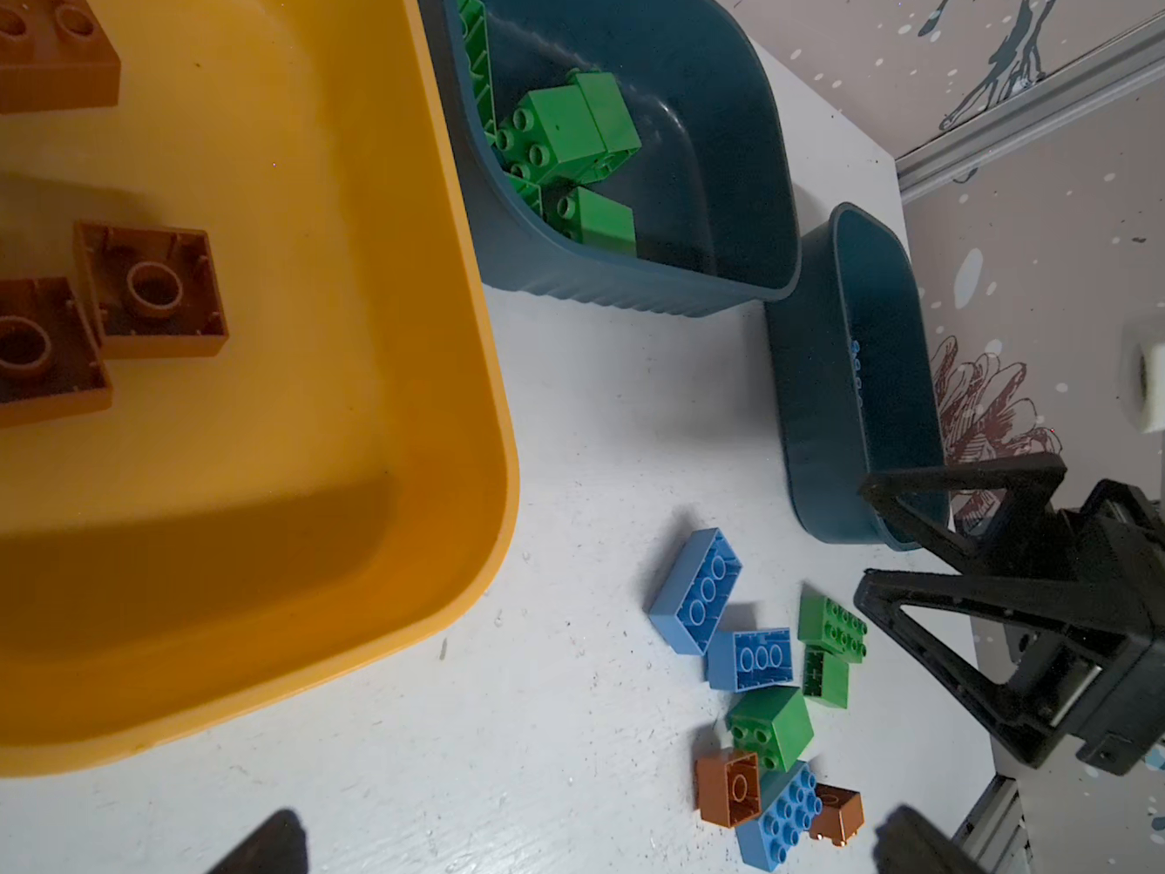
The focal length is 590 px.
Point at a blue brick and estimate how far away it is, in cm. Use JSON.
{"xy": [690, 601], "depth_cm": 32.5}
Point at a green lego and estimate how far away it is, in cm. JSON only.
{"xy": [771, 728], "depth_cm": 34.6}
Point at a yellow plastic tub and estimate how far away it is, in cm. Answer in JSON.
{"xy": [33, 597], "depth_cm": 16.2}
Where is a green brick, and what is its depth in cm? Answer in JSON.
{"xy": [823, 667], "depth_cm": 43.1}
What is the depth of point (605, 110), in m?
0.306
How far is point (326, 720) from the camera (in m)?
0.212
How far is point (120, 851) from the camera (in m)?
0.170
